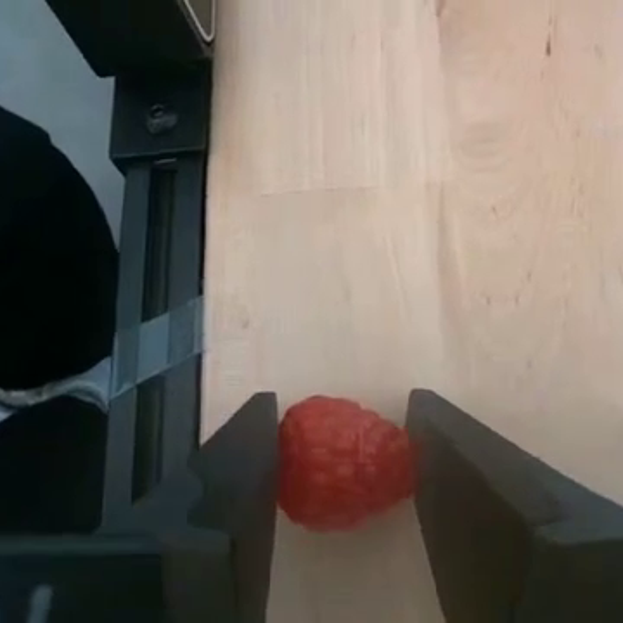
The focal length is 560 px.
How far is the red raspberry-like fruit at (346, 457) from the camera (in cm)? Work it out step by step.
Physical size ≈ 2.1 cm
Edges: (346, 398), (346, 530)
Size in the image = 530 − 398 = 132 px
Depth = focal length × physical size / size in the image = 560 × 2.1 / 132 = 8.9 cm
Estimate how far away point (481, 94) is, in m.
0.12
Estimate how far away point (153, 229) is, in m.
0.12
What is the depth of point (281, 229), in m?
0.12
